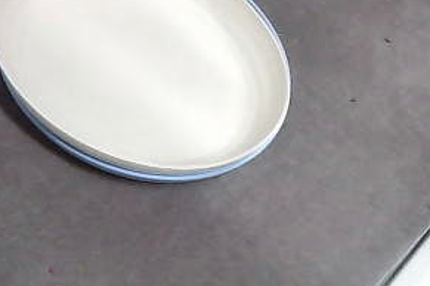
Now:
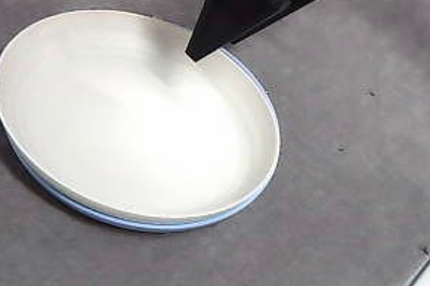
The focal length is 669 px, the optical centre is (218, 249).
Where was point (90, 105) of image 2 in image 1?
[90, 42]
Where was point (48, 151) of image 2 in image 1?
[44, 90]
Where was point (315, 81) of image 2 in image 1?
[328, 25]
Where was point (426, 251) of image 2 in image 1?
out of view
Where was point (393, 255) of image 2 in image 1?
[402, 214]
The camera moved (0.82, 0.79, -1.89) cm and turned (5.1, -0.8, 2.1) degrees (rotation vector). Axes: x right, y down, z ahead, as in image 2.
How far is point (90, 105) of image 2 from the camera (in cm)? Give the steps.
Match in image 1: (90, 42)
Lens distortion: small
Corrected for the turn = (90, 42) rotated by (-5.1, 0.8, -2.1) degrees = (96, 111)
Disparity in x = 96 − 90 = 6 px, too small to triangulate
Estimated depth ≈ 49.2 cm
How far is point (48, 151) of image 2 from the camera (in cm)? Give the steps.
Match in image 1: (44, 90)
Lens distortion: small
Corrected for the turn = (44, 90) rotated by (-5.1, 0.8, -2.1) degrees = (52, 158)
Disparity in y = 158 − 151 = 7 px, too small to triangulate
Estimated depth ≈ 46.0 cm
